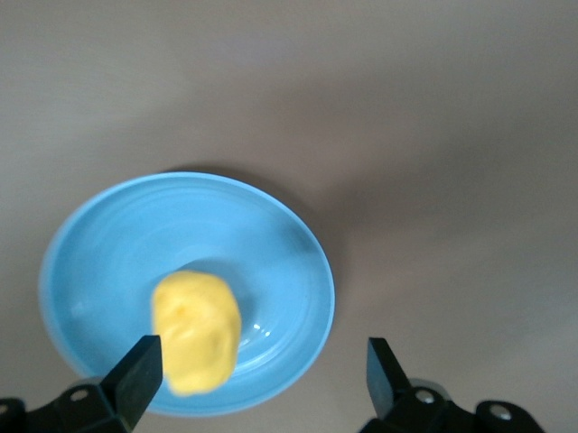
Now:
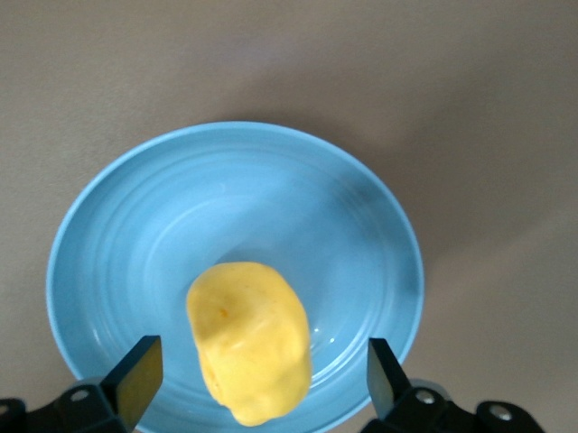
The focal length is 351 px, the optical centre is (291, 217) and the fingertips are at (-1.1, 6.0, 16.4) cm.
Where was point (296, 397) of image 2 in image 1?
[220, 379]
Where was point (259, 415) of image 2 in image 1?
[189, 388]
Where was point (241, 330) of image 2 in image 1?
[190, 326]
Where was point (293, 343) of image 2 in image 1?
[226, 341]
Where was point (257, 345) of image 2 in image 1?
[199, 339]
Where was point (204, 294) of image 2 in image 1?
[168, 293]
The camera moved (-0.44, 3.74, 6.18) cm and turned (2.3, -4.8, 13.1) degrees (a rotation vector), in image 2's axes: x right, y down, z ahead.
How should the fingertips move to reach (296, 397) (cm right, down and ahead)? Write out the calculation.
Same point in image 1: (220, 379)
Lens distortion: small
Without the rotation = (220, 379) rotated by (-2.3, 4.8, -13.1) degrees = (289, 404)
Disparity in x = 289 - 296 = -7 px, too small to triangulate
Depth by eye ≈ 18.7 cm
Right of the camera = (x - centre x) * depth / focal length = (296 - 291) * 18.7 / 351 = 0.3 cm
Down from the camera = (y - centre y) * depth / focal length = (397 - 217) * 18.7 / 351 = 9.6 cm
Offset = (right, down, depth) - fingertips = (0.3, 9.6, 18.7) - (-1.1, 6.0, 16.4) = (1.4, 3.6, 2.3) cm
Would closing now pinch that exact spot? no
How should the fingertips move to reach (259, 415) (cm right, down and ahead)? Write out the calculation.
Same point in image 1: (189, 388)
Lens distortion: small
Without the rotation = (189, 388) rotated by (-2.3, 4.8, -13.1) degrees = (261, 418)
Disparity in y = 418 - 415 = 3 px, too small to triangulate
Depth by eye ≈ 18.2 cm
Right of the camera = (x - centre x) * depth / focal length = (259 - 291) * 18.2 / 351 = -1.7 cm
Down from the camera = (y - centre y) * depth / focal length = (415 - 217) * 18.2 / 351 = 10.3 cm
Offset = (right, down, depth) - fingertips = (-1.7, 10.3, 18.2) - (-1.1, 6.0, 16.4) = (-0.6, 4.3, 1.8) cm
Would closing now pinch that exact spot? no
